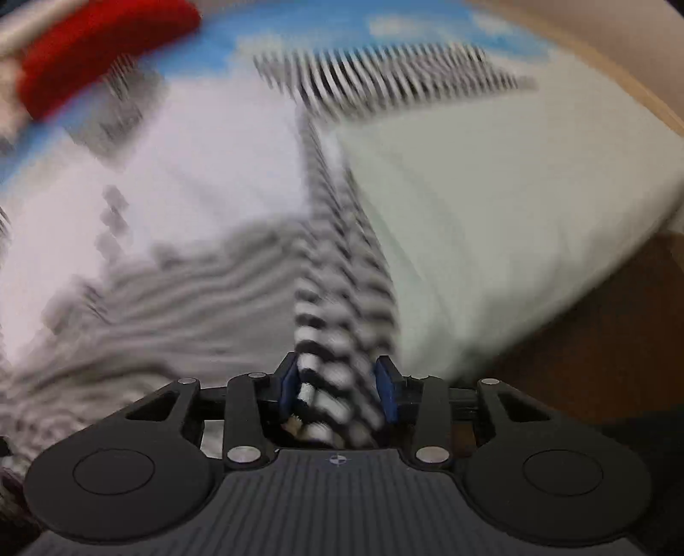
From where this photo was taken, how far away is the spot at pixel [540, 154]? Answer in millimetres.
Approx. 272mm
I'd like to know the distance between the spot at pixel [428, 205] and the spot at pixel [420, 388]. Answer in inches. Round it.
Approx. 7in
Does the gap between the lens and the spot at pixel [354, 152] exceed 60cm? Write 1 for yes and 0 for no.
0
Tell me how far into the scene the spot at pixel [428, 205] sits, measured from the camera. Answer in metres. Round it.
Approx. 0.24m
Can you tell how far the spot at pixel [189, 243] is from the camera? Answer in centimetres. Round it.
Approx. 23cm
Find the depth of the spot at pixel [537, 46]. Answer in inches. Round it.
Approx. 19in
